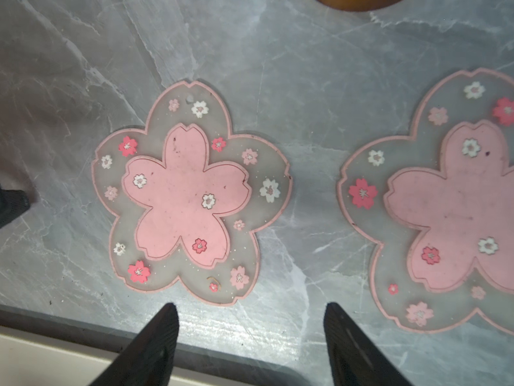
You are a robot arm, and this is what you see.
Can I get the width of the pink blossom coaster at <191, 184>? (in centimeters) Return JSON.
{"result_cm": 15.0}

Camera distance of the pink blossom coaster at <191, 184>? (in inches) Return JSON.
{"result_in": 6.4}

